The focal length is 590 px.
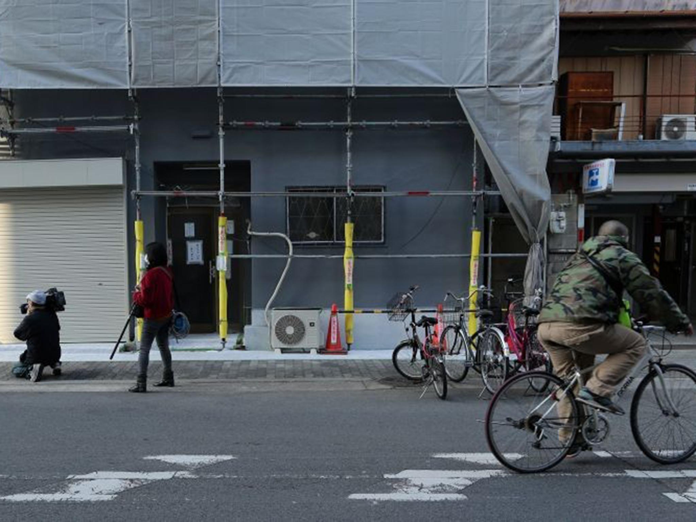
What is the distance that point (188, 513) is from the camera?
12.6ft

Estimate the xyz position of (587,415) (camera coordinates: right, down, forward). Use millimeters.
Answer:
(1870, 1204, 4574)

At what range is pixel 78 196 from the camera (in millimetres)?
10211

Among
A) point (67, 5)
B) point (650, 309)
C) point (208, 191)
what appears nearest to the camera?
point (650, 309)

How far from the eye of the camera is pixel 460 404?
6766 mm

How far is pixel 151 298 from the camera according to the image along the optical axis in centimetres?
723

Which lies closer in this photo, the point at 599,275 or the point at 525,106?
the point at 599,275

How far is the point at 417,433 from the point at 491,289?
627 centimetres

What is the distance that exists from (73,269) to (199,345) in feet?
8.65

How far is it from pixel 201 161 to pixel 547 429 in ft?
25.0

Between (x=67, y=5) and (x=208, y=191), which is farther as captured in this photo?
(x=208, y=191)

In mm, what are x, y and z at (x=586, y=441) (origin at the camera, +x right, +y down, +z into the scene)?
(1892, 1429, 4641)

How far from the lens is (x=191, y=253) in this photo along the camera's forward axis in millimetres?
11156

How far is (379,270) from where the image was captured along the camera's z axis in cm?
1025

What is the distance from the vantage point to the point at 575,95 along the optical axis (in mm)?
11250

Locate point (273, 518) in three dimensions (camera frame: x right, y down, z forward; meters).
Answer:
(-0.48, 1.66, 3.79)

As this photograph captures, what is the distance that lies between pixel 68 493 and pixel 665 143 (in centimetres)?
1022

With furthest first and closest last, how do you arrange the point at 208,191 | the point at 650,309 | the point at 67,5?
1. the point at 208,191
2. the point at 67,5
3. the point at 650,309

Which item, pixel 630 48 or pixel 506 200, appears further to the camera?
pixel 630 48

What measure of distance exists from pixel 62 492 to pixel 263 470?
1.45 m

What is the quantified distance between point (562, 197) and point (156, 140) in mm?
7201

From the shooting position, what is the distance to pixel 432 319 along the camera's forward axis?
7.38 m

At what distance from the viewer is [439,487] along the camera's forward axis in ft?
14.1
